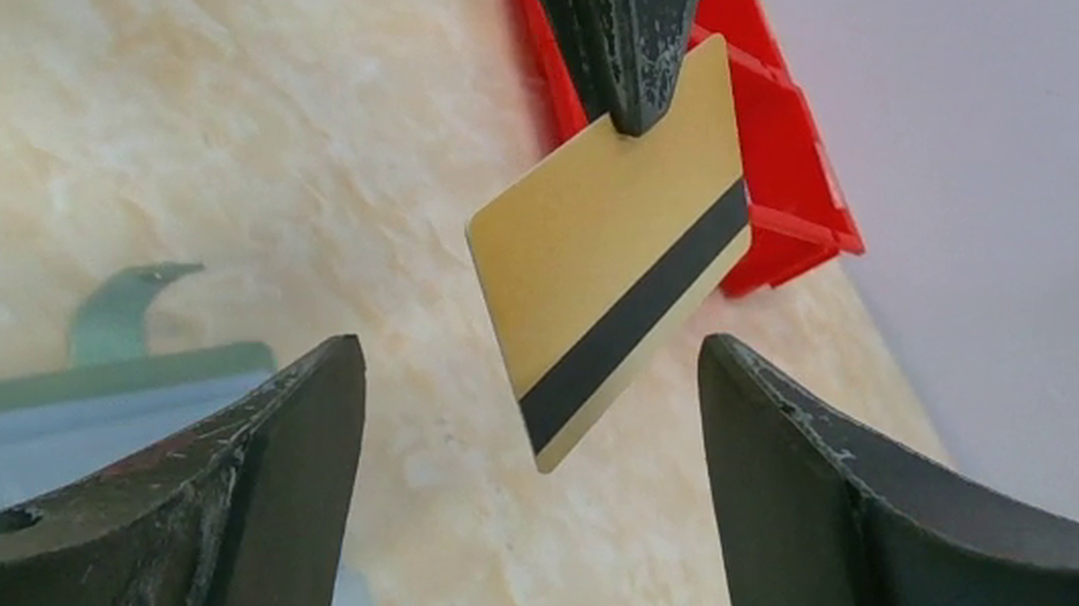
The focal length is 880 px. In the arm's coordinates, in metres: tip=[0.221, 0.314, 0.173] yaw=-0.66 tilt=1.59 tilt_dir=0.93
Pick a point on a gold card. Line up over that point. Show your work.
Gold card: at (609, 240)
Going straight down, the gripper lands at: (531, 355)
Gap right in the image ≈ 0.007 m
Gap up in the image ≈ 0.023 m
Image right, in the arm's axes = (cos(yaw), sin(yaw)) = (cos(-0.66), sin(-0.66)) = (0.790, -0.613)
Image up, in the arm's axes = (-sin(yaw), cos(yaw)) = (0.613, 0.790)
Move = gap right × image right + gap up × image up = 0.007 × (0.790, -0.613) + 0.023 × (0.613, 0.790) = (0.020, 0.014) m
Goal = tip + move = (0.221, 0.314) + (0.020, 0.014) = (0.241, 0.328) m
Length of the move = √(0.020² + 0.014²) = 0.024 m
Lined up before moving (within 0.02 m)? 0.024 ≥ 0.02, so no
